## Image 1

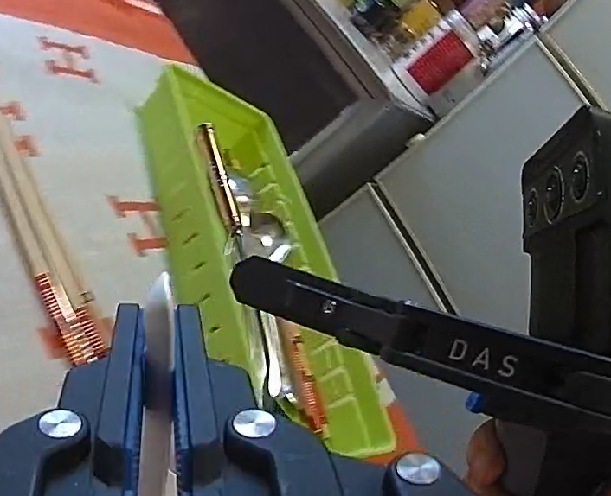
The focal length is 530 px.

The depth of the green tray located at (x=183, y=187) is 0.327 m.
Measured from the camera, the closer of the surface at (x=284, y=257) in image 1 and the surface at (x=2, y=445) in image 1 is the surface at (x=2, y=445) in image 1.
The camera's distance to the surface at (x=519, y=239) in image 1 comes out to 0.695 m.
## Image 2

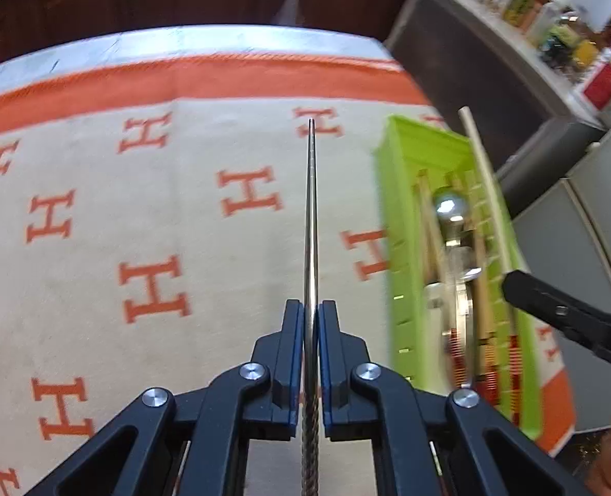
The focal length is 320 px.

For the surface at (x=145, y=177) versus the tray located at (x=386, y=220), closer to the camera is the surface at (x=145, y=177).
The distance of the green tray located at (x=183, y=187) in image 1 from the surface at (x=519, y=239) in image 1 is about 0.527 m.
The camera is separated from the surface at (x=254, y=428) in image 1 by 0.084 m.
